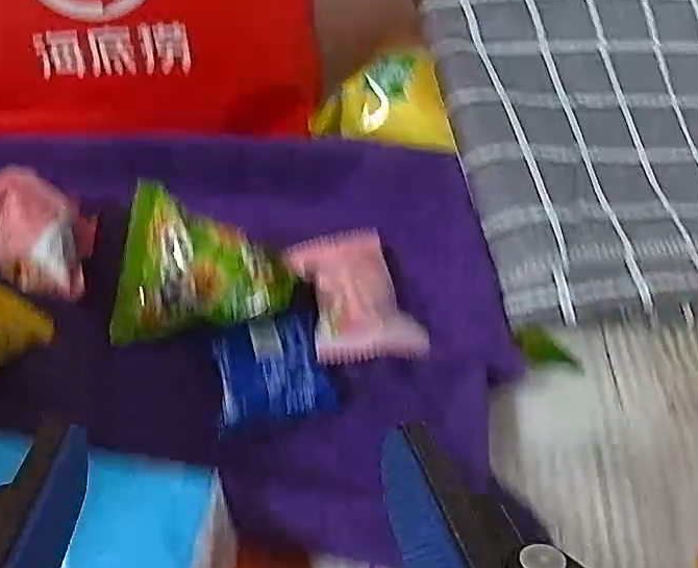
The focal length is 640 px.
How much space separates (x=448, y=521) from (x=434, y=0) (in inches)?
14.01

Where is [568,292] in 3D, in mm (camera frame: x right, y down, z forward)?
(104, 4, 291)

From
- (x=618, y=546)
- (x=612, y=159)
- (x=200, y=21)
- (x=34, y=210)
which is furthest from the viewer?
(x=612, y=159)

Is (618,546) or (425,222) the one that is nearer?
(618,546)

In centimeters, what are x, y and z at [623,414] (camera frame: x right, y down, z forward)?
(13.3, 6.1, 28.4)

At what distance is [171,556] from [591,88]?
0.34m

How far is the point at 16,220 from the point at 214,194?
118 millimetres

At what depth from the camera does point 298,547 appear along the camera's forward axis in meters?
0.23

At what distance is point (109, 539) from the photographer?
7.03 inches

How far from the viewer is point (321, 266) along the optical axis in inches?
12.23

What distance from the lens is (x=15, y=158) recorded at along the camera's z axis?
1.176ft

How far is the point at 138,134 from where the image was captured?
1.177 feet

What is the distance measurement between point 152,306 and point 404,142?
16.8 cm

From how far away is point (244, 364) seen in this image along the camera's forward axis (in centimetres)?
27.2

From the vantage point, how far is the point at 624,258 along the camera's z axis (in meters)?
0.30

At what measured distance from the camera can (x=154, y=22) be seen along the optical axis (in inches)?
12.26

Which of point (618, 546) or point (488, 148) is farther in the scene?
point (488, 148)

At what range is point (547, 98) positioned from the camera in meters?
0.35

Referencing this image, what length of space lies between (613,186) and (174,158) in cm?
24.9

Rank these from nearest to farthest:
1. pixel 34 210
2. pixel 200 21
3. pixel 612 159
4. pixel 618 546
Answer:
pixel 618 546
pixel 34 210
pixel 200 21
pixel 612 159

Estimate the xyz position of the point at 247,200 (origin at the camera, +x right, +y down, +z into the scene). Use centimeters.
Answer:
(-5.8, -4.8, 36.3)

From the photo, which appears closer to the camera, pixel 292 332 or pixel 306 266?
pixel 292 332

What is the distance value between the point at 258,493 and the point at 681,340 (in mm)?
238
